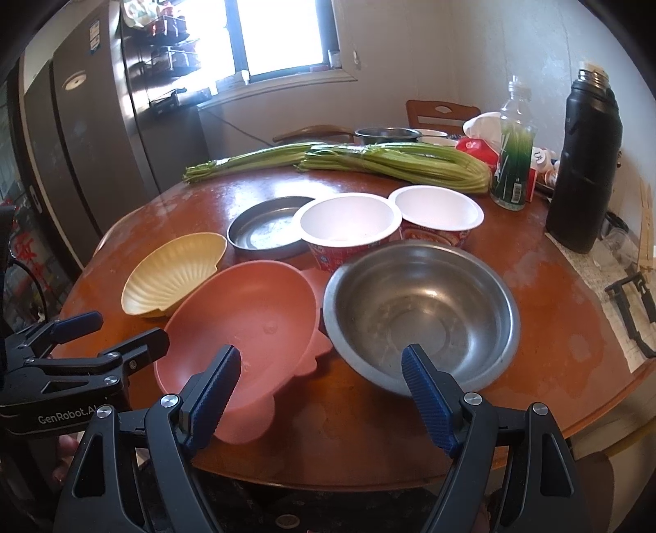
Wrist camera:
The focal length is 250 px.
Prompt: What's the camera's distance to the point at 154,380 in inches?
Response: 7.1 inches

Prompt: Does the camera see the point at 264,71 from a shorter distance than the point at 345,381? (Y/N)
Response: N

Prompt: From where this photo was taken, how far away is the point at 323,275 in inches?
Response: 8.9 inches

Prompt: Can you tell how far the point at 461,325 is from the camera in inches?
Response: 7.4 inches

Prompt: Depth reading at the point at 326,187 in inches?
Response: 17.5 inches

